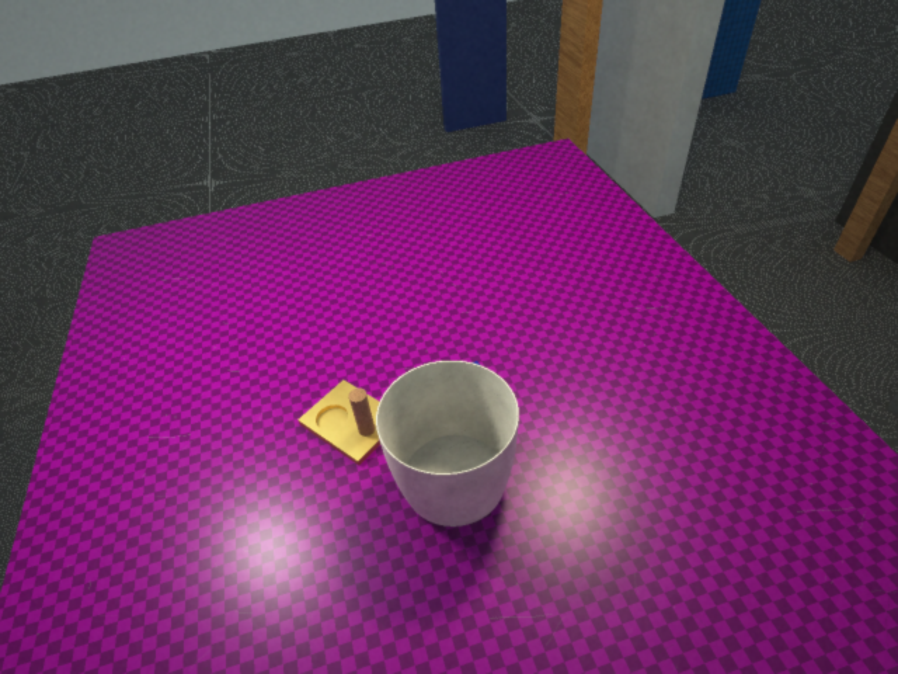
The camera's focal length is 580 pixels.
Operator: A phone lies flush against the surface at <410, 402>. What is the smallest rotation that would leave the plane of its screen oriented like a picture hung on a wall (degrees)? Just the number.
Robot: 4
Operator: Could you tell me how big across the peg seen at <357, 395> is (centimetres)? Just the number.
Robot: 2.2
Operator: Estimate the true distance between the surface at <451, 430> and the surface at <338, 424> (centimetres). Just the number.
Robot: 15.1
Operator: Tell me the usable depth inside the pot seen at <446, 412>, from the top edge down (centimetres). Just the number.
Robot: 12.4
